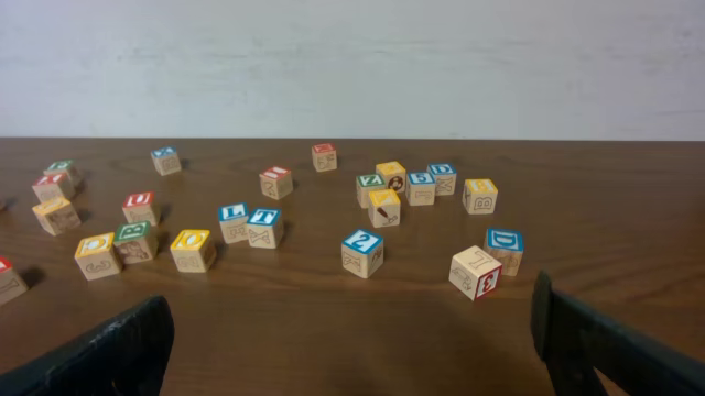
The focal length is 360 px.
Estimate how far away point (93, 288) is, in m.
0.333
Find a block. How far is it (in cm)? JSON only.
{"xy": [476, 268], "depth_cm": 29.6}
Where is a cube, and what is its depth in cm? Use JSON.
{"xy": [502, 241], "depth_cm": 32.4}
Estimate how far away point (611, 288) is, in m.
0.310
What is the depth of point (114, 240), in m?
0.346
